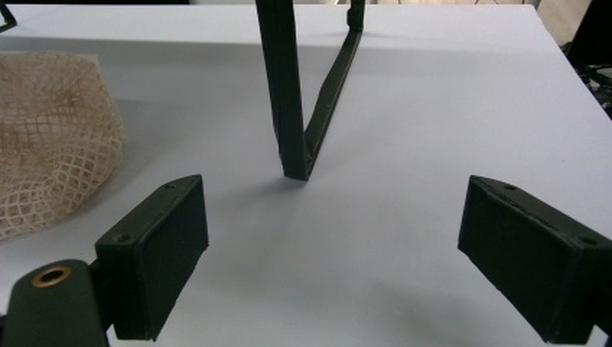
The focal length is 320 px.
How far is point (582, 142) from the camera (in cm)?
17.5
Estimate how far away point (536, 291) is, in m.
0.07
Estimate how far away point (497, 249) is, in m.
0.08
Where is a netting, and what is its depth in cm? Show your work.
Location: (59, 119)
Edges: (62, 54), (62, 217)
Span in the image = 217 − 54 = 163 px
Physical span ≈ 9.1 cm
Distance = focal length × physical span ÷ span in the image = 320 × 9.1 ÷ 163 = 17.9 cm
